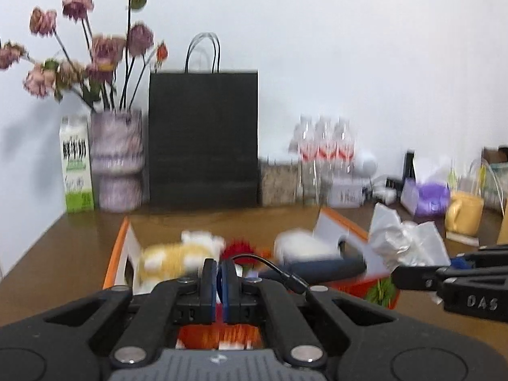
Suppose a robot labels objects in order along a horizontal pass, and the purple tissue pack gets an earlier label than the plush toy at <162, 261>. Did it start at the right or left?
Right.
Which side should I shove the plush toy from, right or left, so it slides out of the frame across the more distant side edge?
Left.
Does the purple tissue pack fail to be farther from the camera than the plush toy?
No.
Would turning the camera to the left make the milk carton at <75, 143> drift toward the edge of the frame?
No.
